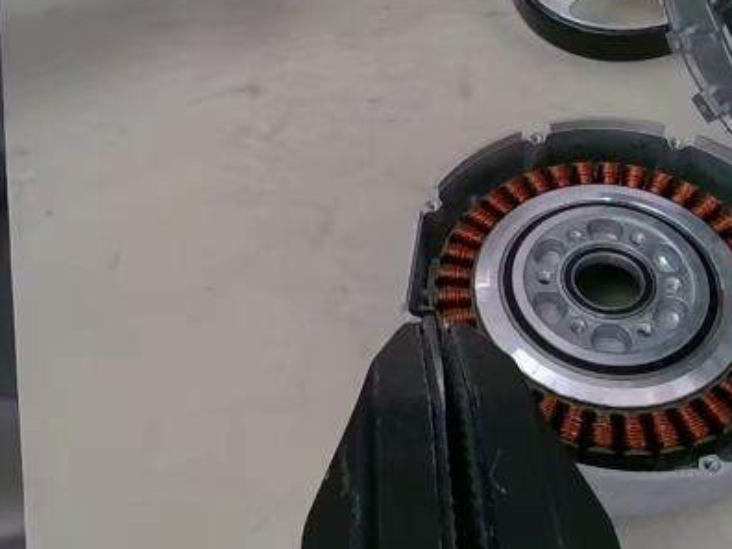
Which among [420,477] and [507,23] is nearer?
[420,477]

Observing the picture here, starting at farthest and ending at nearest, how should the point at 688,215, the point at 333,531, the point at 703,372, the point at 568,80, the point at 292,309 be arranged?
the point at 568,80
the point at 292,309
the point at 688,215
the point at 703,372
the point at 333,531

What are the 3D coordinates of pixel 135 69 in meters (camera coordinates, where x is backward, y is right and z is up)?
(-0.254, -0.082, 0.073)

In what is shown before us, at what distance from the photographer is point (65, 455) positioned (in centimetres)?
17.4

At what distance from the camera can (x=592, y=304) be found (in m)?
0.16

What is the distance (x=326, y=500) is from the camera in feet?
0.24

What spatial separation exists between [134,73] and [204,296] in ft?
0.34

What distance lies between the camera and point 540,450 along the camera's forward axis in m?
0.07

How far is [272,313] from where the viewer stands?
19.0 cm

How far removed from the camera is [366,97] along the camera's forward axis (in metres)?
0.23

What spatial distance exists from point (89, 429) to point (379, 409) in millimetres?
121

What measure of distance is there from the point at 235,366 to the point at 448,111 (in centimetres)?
10.4

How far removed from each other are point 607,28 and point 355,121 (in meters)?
0.08

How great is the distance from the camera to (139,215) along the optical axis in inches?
8.42

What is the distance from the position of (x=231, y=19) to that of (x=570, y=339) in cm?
18.6

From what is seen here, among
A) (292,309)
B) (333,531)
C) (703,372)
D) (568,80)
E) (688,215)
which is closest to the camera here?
(333,531)

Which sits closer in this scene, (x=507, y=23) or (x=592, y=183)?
(x=592, y=183)

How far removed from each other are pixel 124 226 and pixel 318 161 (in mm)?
60

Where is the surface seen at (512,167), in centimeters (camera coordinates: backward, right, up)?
(-18.7, 3.8, 2.8)

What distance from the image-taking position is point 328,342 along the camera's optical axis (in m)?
0.18

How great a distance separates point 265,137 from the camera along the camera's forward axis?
0.748 ft

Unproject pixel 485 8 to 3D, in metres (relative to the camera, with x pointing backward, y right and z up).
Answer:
(-0.258, 0.043, 0.096)
